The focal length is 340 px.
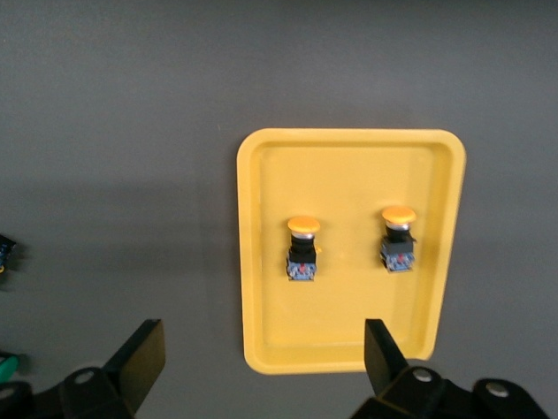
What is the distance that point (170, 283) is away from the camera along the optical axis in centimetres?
46.0

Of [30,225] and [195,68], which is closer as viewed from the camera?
[195,68]

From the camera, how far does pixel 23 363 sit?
0.486 meters

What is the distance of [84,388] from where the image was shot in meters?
0.100

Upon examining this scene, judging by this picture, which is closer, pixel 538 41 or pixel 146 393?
pixel 146 393

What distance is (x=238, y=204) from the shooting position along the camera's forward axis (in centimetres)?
39.9

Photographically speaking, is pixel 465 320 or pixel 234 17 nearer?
pixel 234 17

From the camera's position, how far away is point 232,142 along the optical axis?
410 millimetres

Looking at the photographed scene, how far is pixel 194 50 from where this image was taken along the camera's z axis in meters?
0.379

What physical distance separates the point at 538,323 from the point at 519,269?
105mm

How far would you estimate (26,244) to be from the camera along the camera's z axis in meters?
0.435

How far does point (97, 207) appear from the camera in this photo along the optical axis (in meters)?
0.425

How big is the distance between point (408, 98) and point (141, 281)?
0.412 metres

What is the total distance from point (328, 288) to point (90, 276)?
0.320 m

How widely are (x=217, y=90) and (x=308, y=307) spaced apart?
12.16 inches

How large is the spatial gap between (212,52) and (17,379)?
53.3cm

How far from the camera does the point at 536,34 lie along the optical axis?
1.281 ft

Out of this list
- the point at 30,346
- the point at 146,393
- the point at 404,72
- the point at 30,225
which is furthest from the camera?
the point at 30,346

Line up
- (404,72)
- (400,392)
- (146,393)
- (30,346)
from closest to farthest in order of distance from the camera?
(400,392) < (146,393) < (404,72) < (30,346)

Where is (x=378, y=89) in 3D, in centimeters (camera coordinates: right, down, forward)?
(11.6, -14.1, 40.0)

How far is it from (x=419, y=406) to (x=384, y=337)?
0.041 m

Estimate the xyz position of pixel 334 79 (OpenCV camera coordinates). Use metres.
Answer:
(0.064, -0.150, 0.395)

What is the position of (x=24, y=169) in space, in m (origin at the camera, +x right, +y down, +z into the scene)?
(-0.305, -0.048, 0.407)
